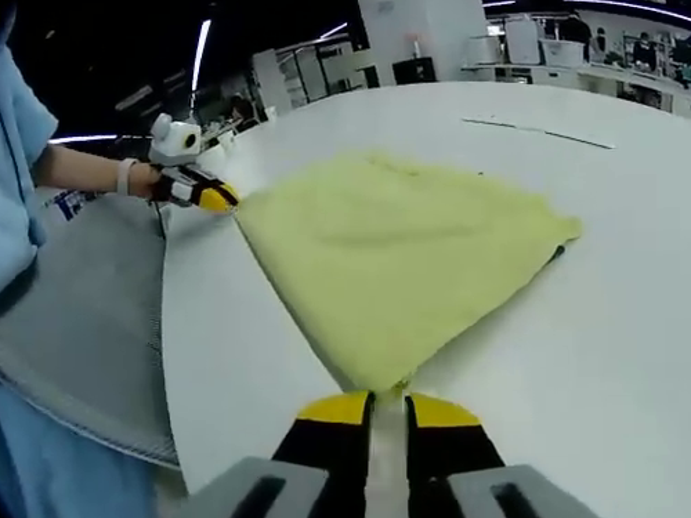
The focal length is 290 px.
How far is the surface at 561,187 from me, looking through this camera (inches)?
8.8 inches.
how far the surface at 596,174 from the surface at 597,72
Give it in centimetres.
229.4 centimetres.
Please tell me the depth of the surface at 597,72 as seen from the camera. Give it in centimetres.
122.4 centimetres.
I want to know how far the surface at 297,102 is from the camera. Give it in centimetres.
559.0 centimetres.
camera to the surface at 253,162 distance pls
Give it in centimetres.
67.5 centimetres.
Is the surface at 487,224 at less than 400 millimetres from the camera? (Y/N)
Y.
